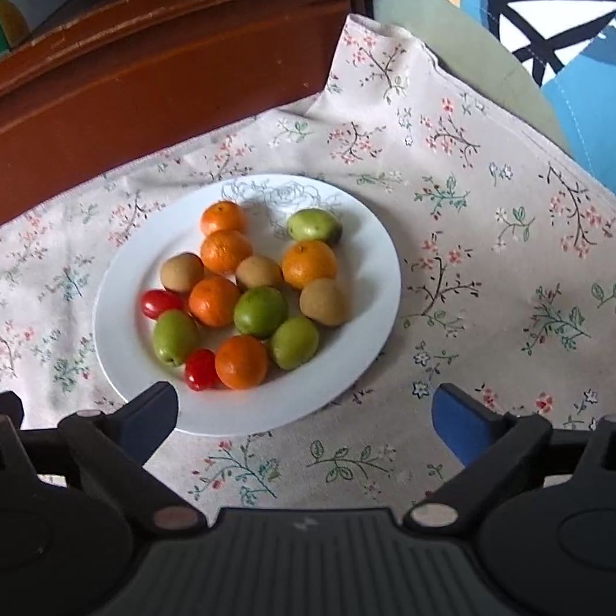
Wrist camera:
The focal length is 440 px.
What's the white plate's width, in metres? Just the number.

0.200

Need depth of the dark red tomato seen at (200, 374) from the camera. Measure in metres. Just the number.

0.234

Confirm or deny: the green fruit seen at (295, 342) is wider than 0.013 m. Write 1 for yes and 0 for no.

1

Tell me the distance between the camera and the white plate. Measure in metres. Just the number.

0.268

